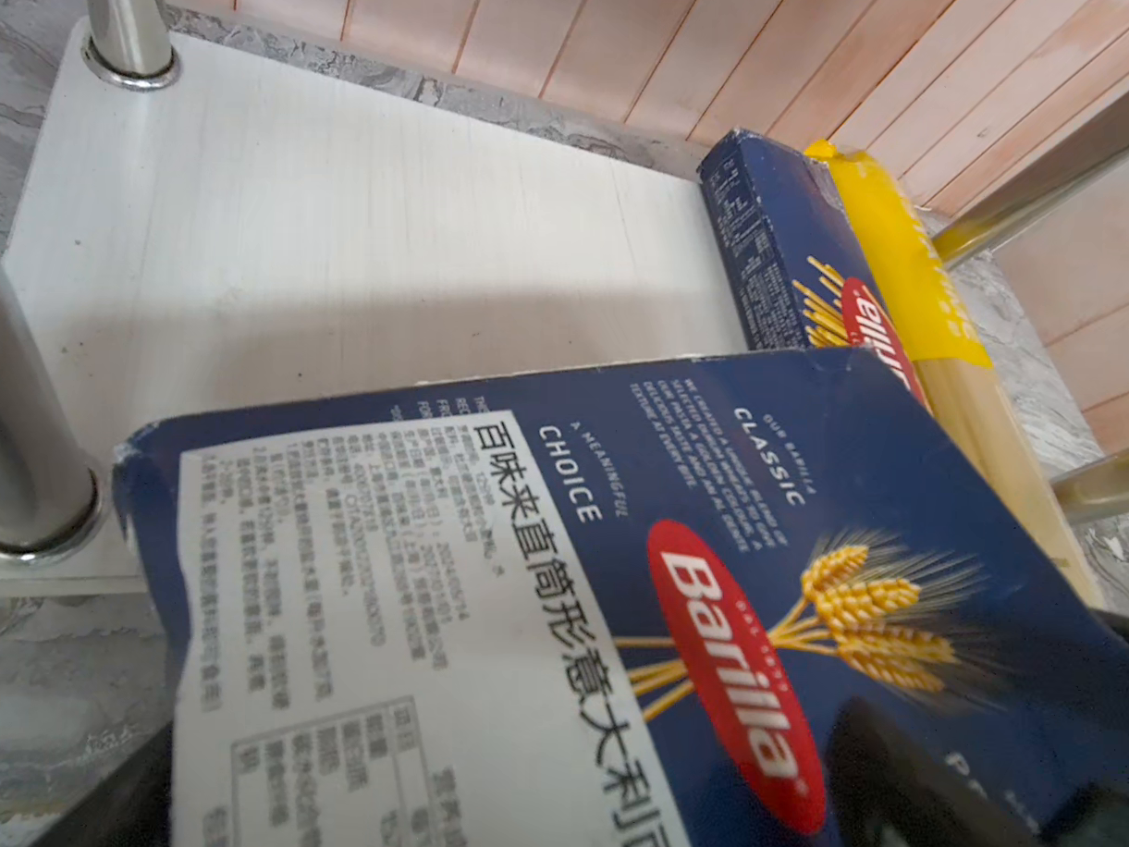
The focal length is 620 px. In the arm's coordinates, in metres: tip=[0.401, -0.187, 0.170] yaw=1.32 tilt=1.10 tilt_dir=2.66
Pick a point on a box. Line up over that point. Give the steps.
Box: at (614, 630)
Where the gripper would land: (526, 732)
Offset right in the image ≈ 0.012 m
Offset up in the image ≈ 0.013 m
Image right, in the arm's axes = (cos(yaw), sin(yaw)) = (cos(1.32), sin(1.32)) = (0.248, 0.969)
Image up, in the arm's axes = (-sin(yaw), cos(yaw)) = (-0.969, 0.248)
Move = offset right * image right + offset up * image up = 0.012 * (0.248, 0.969) + 0.013 * (-0.969, 0.248) = (-0.010, 0.015) m
New position = tip + move = (0.401, -0.187) + (-0.010, 0.015) = (0.391, -0.172) m
Length of the move = sqrt((-0.010)^2 + 0.015^2) = 0.018 m
Lined up to begin with (within 0.02 m)? 0.018 < 0.02, so yes
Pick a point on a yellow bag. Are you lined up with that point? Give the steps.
Yellow bag: at (890, 233)
Where the gripper would land: (526, 732)
Offset right in the image ≈ 0.246 m
Offset up in the image ≈ 0.246 m
Image right, in the arm's axes = (cos(yaw), sin(yaw)) = (cos(1.32), sin(1.32)) = (0.248, 0.969)
Image up, in the arm's axes = (-sin(yaw), cos(yaw)) = (-0.969, 0.248)
Move = offset right * image right + offset up * image up = 0.246 * (0.248, 0.969) + 0.246 * (-0.969, 0.248) = (-0.177, 0.299) m
New position = tip + move = (0.401, -0.187) + (-0.177, 0.299) = (0.224, 0.112) m
Length of the move = sqrt((-0.177)^2 + 0.299^2) = 0.347 m
Lined up (within 0.02 m)? 0.347 >= 0.02, so no
